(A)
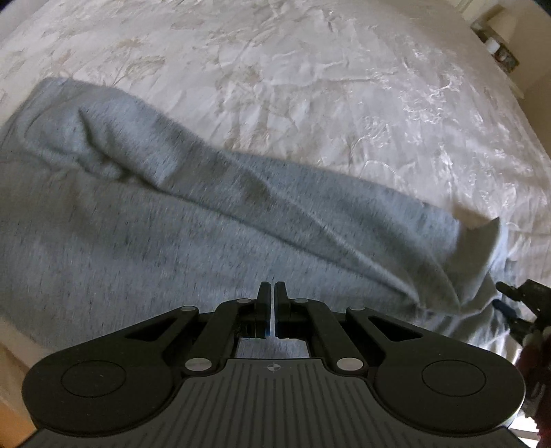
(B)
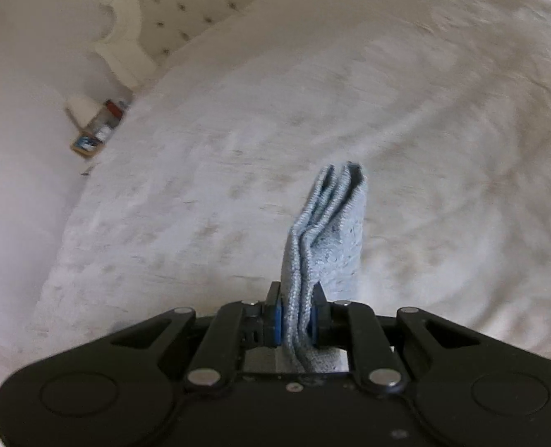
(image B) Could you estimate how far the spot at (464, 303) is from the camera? Approximately 9.9 in.
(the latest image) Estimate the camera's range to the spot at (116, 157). Close to 47.0 in.
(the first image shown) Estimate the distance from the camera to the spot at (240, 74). Somewhere near 11.3 in.
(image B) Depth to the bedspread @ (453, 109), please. The camera is 14.2 in from the bedspread @ (453, 109).
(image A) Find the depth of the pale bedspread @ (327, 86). That's 12.2 in.
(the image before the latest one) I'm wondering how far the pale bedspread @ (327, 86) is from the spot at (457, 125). Estimated: 10.8 in.
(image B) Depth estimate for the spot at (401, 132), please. 16.1 in, roughly.
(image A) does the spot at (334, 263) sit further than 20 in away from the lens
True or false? false
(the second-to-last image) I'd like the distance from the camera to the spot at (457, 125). It's 14.3 in away.
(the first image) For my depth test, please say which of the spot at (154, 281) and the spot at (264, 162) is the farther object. The spot at (264, 162), I'd say.
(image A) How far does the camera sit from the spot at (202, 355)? Looks like 2.5 in.
